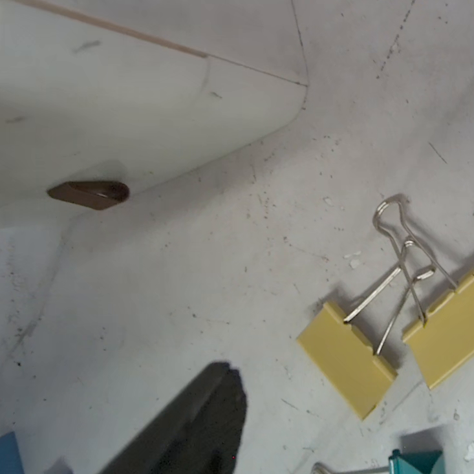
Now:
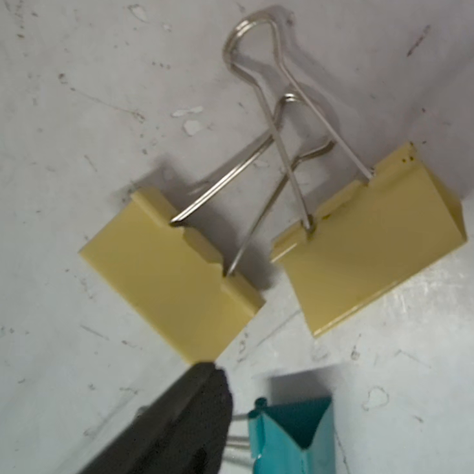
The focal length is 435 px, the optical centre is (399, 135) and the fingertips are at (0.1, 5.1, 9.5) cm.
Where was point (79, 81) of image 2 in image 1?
[294, 240]
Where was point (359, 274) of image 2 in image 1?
[452, 346]
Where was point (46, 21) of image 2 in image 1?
[279, 208]
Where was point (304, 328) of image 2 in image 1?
[423, 394]
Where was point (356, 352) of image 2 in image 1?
[457, 414]
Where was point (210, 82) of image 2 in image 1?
[365, 237]
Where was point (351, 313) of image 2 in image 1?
[449, 374]
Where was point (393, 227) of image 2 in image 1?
[470, 315]
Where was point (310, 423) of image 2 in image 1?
[429, 462]
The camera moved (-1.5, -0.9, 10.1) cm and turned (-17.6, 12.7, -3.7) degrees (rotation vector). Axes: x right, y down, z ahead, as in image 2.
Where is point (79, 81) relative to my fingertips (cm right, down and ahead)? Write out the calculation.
In image 1: (294, 240)
Lens distortion: small
With the camera's turn undone = (294, 240) rotated by (17.6, -12.7, 3.7) degrees = (185, 96)
Parallax in x = 185 - 79 = 106 px
Pixels from centre = 185 - 399 = -214 px
Depth = (focal length * move right - pixels from centre * move ahead) / parallax = (435 * (-1.5) - (-214) * 10.1) / 106 = (-652.5 - (-2161.4)) / 106 = 1508.9 / 106 = 14.2 cm
Right of the camera ≈ -10.5 cm
Down from the camera ≈ -1.6 cm
From the fingertips = (right, down, depth) - fingertips = (-10.5, -1.6, 14.2) - (0.1, 5.1, 9.5) = (-10.6, -6.7, 4.7) cm
Between the fingers? no
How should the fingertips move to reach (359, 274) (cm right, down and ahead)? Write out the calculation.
In image 1: (452, 346)
Lens distortion: small, but non-square pixels can throw off triangulation
Estimated depth ≈ 11.8 cm
Right of the camera ≈ -1.1 cm
Down from the camera ≈ 3.5 cm
From the fingertips = (right, down, depth) - fingertips = (-1.1, 3.5, 11.8) - (0.1, 5.1, 9.5) = (-1.2, -1.6, 2.3) cm
Between the fingers? no
